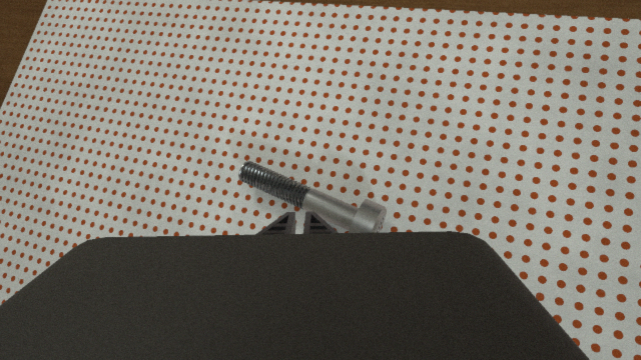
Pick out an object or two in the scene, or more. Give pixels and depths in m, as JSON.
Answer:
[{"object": "bolt", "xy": [314, 200], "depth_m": 0.220}]

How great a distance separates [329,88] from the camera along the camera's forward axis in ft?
0.861

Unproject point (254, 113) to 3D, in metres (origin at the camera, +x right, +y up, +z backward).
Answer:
(-0.051, 0.052, -0.272)

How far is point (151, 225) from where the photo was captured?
10.62 inches

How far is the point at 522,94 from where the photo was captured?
0.229 metres

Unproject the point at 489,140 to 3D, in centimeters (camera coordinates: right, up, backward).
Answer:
(10.9, 2.6, -22.7)

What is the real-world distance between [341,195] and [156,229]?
0.473 ft

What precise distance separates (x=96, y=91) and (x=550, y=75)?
0.361 metres

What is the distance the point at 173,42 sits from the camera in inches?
12.11

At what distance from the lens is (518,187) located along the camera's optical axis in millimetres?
217

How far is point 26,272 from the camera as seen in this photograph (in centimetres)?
28.6

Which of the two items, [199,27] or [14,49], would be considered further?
[14,49]

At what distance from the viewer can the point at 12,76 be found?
1.373 metres

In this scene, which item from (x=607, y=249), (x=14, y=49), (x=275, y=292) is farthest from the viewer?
(x=14, y=49)

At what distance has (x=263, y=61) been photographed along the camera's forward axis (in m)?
0.281

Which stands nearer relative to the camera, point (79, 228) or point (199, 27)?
point (79, 228)

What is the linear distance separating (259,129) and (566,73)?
8.31 inches

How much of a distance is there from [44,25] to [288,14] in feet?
0.852
